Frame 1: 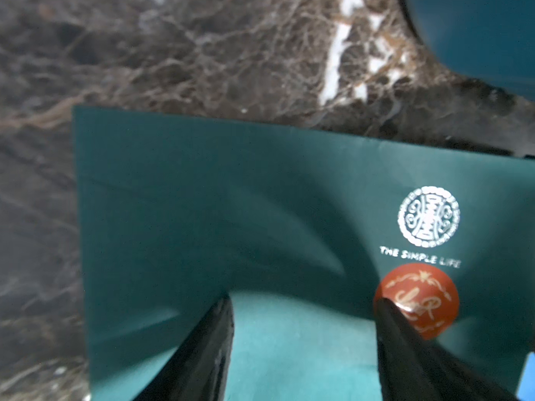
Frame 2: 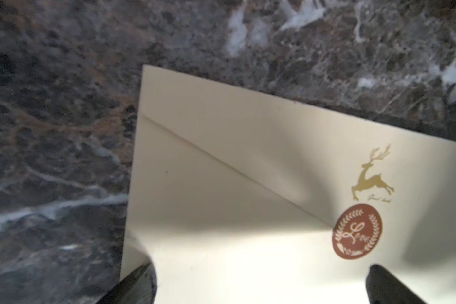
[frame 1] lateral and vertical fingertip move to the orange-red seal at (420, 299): Right: 1.8 inches, up: 0.0 inches.
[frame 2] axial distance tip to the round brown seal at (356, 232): 1.0 inches.
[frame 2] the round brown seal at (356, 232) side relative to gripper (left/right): Right.
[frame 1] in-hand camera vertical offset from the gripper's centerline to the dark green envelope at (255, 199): Up: 1.6 inches.
